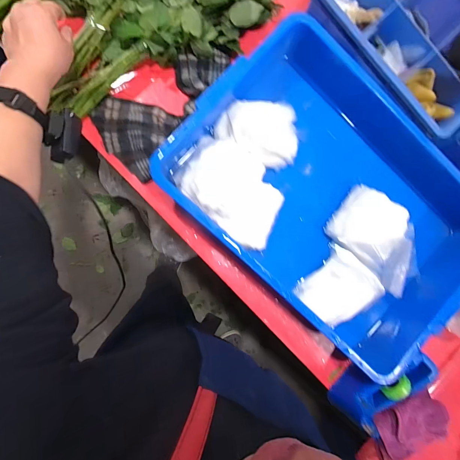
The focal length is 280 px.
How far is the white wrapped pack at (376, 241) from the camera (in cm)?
56.7
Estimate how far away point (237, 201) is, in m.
0.51
